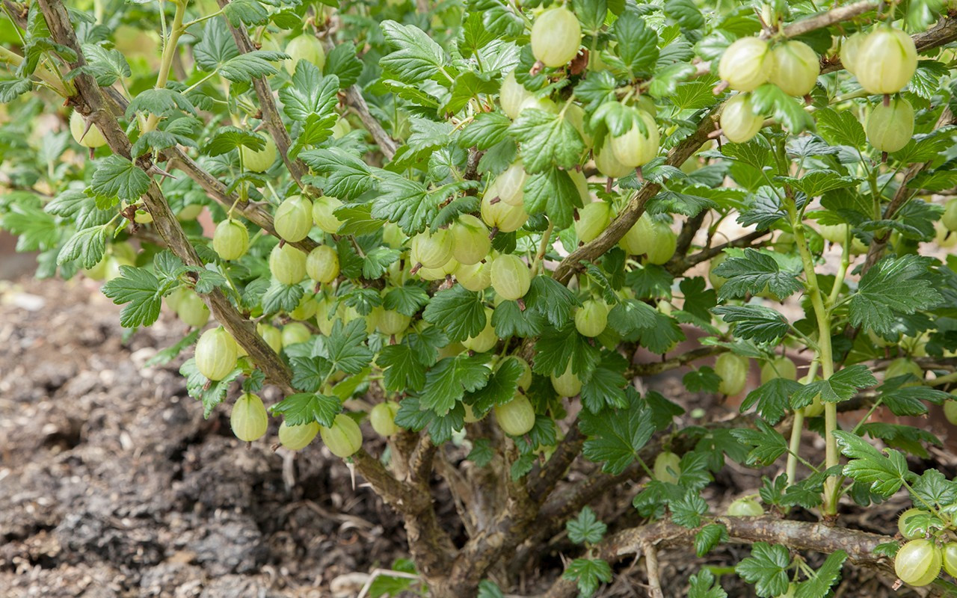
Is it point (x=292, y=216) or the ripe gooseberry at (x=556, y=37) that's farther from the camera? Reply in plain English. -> I'd go with point (x=292, y=216).
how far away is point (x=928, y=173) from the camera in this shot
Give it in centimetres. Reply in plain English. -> Roughly 62.4 cm from the viewpoint.
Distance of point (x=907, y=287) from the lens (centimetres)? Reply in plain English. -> Close to 57.5 cm.
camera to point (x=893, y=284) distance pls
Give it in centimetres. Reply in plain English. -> 58.2 cm, roughly.
